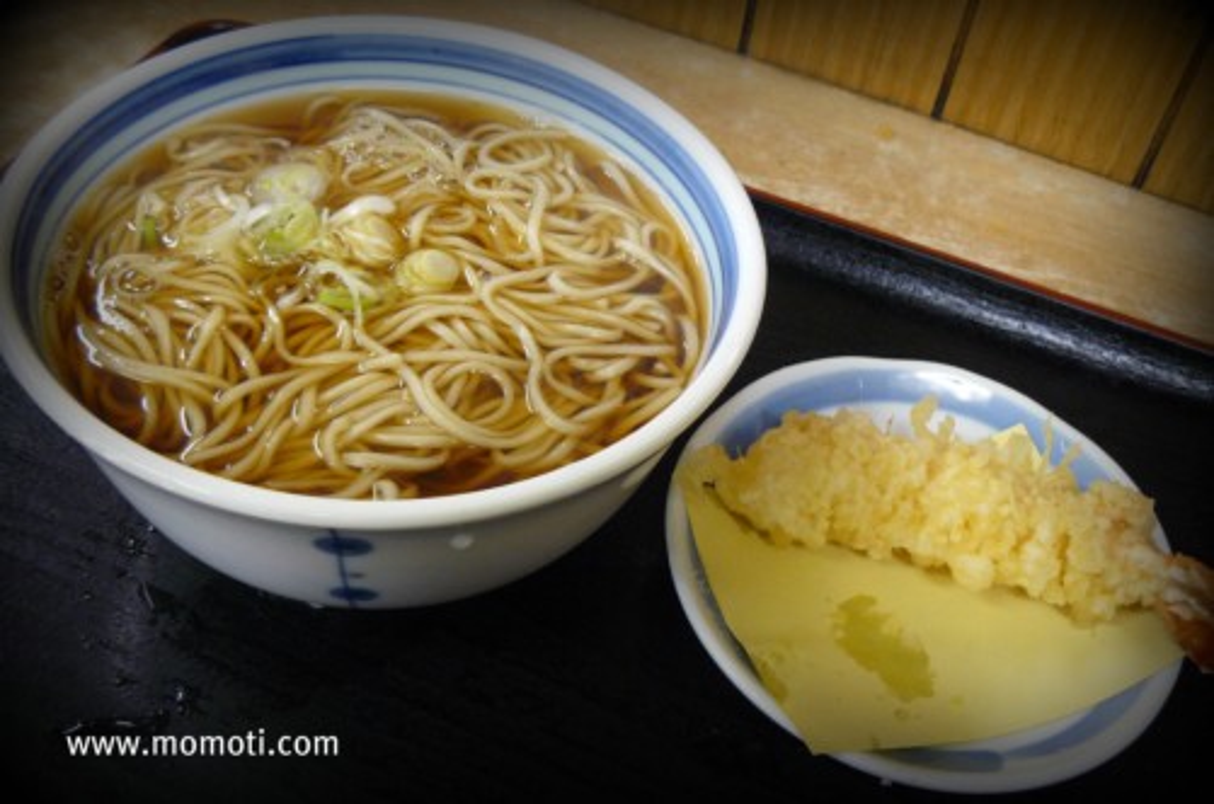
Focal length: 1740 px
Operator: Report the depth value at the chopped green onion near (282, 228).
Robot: About 46.3 centimeters
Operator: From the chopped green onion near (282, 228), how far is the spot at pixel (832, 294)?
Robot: About 16.7 centimeters
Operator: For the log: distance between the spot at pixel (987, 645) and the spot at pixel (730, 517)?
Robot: About 7.2 centimeters
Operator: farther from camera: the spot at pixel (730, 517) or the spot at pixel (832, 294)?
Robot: The spot at pixel (832, 294)
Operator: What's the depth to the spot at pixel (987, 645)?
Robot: About 43.9 centimeters
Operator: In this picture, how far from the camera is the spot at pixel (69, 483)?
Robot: About 45.0 centimeters
